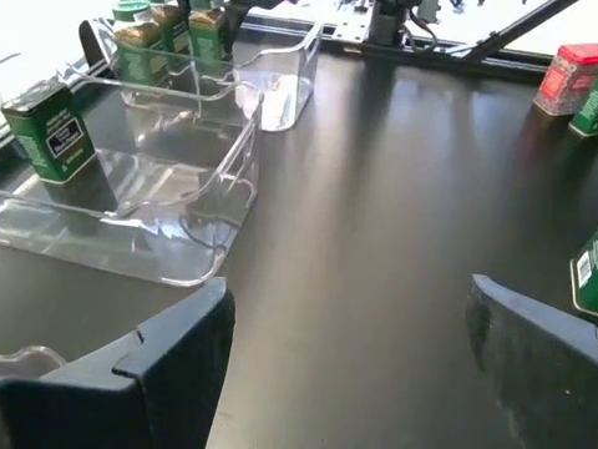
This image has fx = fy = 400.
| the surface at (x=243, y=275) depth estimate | 35.2 cm |
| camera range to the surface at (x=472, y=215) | 40.8 cm |
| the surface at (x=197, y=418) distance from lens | 8.0 cm |
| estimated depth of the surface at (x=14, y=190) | 40.9 cm |
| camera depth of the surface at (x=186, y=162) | 45.4 cm |
